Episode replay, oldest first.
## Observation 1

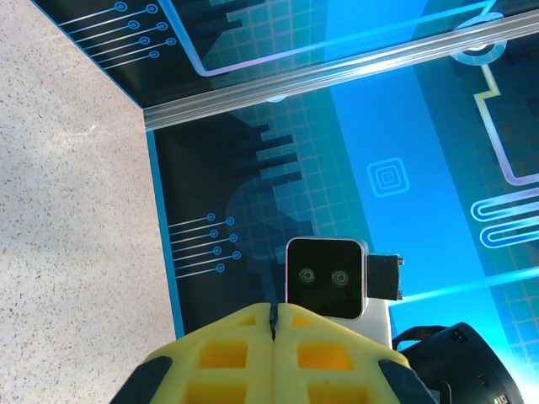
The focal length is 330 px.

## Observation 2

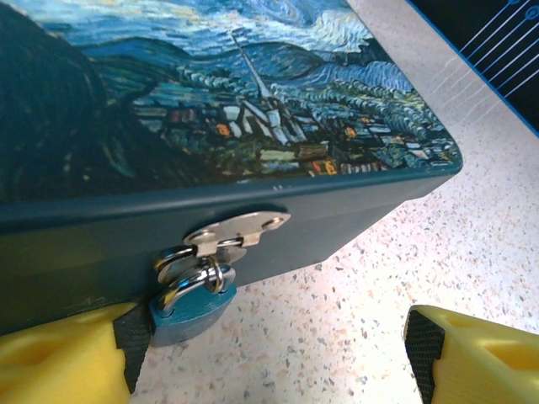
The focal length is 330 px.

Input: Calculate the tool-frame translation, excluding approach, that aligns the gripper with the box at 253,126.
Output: left: 0.5 cm; up: 5.6 cm
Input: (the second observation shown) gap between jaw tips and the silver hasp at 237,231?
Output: 3.9 cm
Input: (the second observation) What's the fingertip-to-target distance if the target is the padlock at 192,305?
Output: 2.3 cm
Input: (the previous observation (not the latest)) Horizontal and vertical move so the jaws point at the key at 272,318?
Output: left: 0.0 cm; up: 1.2 cm
